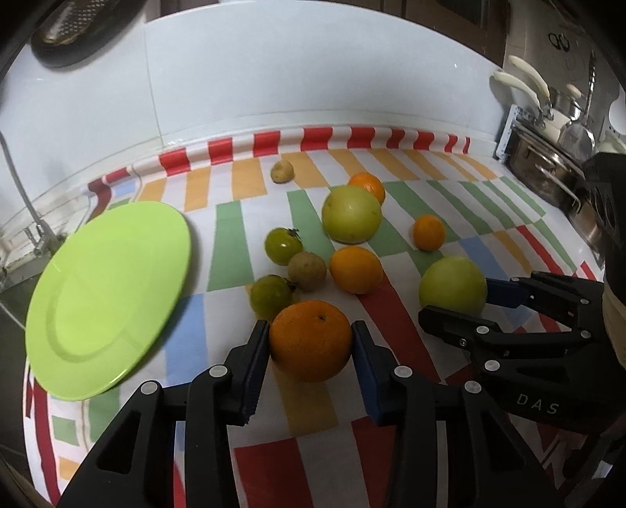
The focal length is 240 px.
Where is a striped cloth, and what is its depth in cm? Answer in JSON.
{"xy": [305, 460], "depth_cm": 9.8}
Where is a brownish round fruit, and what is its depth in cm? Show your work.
Location: (307, 271)
Edges: (287, 267), (326, 276)
Apparent size = √((326 − 287)² + (276 − 267)²) = 40 px
True size ≈ 2.7 cm
Distance = focal length × true size / apparent size = 240 × 2.7 / 40 = 16.2 cm
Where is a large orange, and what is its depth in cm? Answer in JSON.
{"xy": [310, 340], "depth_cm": 9.9}
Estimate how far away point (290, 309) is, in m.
0.112
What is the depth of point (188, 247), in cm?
17.0
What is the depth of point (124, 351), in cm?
11.7
